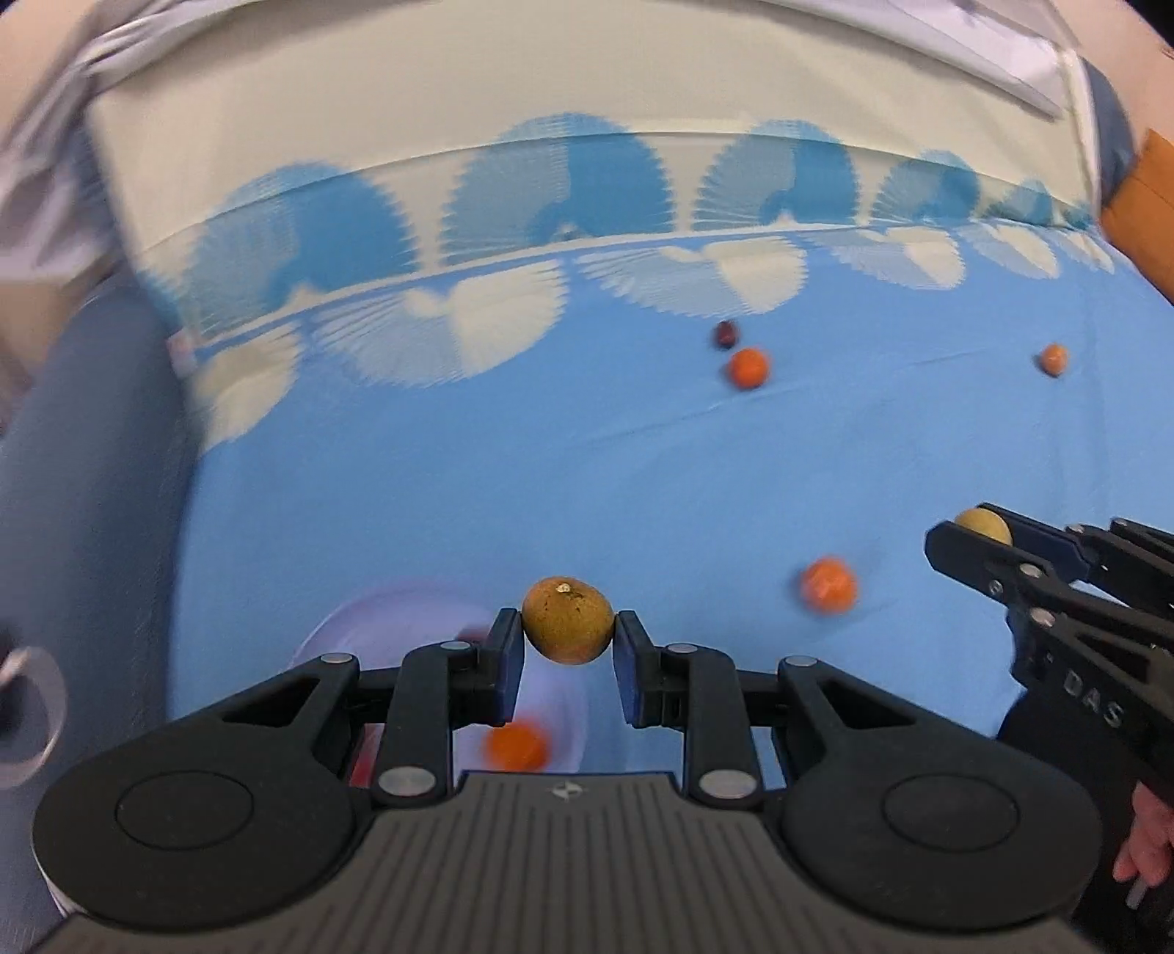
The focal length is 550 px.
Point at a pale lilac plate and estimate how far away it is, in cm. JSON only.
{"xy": [382, 624], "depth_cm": 34.3}
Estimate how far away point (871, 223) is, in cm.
63.1
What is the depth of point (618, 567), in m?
0.370
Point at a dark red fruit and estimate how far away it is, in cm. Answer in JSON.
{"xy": [725, 335], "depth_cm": 48.4}
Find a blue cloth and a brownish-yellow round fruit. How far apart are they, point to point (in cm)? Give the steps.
Blue cloth: at (514, 478), depth ~ 42.4 cm
Brownish-yellow round fruit: at (567, 621), depth ~ 14.2 cm
Gap across the image ~ 6.2 cm
Depth gap = 42.4 - 14.2 = 28.2 cm
Straight-line distance = sqrt(gap across the image**2 + depth gap**2) = sqrt(6.2**2 + 28.2**2) = 28.9 cm
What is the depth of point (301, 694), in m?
0.084
